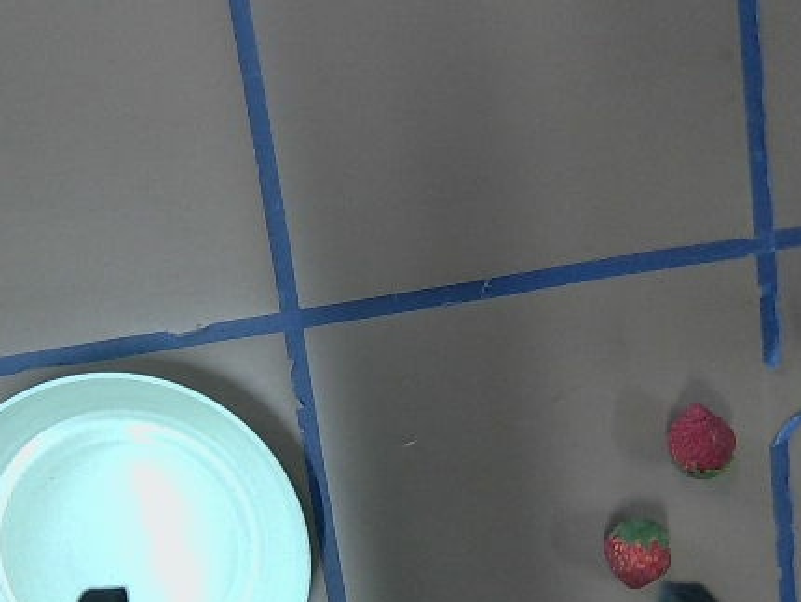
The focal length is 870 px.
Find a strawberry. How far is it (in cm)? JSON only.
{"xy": [634, 547], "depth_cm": 43.6}
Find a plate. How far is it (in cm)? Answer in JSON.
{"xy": [108, 478], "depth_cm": 45.4}
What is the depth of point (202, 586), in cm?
46.4
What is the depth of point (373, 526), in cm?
46.2
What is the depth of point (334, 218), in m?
0.433
